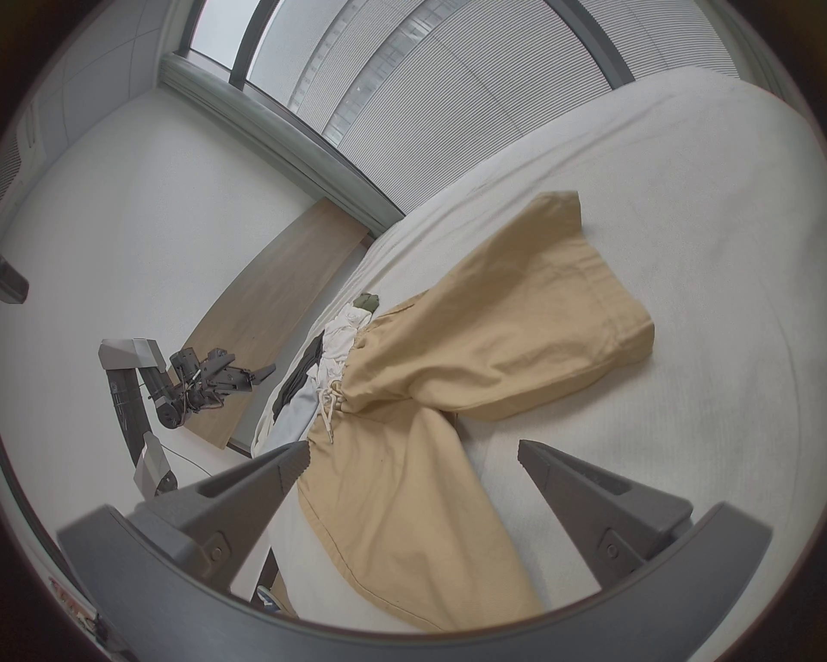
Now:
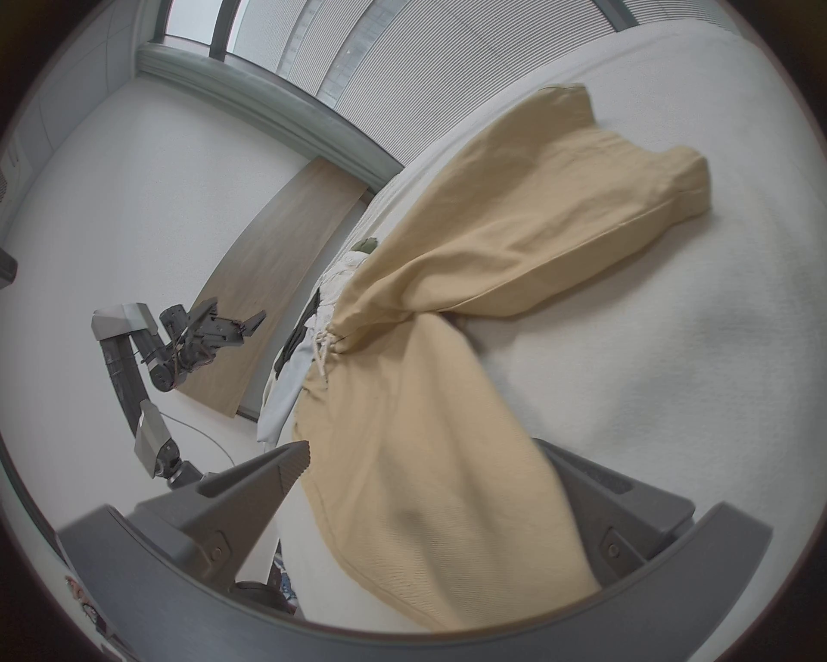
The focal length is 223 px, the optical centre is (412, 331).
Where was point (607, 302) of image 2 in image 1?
[556, 421]
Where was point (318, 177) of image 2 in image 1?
[322, 219]
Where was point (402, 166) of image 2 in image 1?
[402, 214]
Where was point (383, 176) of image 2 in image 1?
[383, 222]
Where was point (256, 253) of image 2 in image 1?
[257, 289]
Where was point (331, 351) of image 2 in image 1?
[336, 408]
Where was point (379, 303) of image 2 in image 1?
[389, 390]
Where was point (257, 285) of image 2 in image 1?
[256, 321]
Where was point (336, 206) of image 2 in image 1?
[337, 248]
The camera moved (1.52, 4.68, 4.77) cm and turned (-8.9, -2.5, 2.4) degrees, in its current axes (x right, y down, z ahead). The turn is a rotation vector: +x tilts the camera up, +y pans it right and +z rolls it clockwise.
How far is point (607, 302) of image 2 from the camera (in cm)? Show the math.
Same point in image 1: (556, 421)
Lens distortion: too large to triangulate
Depth ~ 7.7 cm
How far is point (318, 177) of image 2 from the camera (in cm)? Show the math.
Same point in image 1: (322, 219)
Lens distortion: too large to triangulate
Depth ~ 109.0 cm
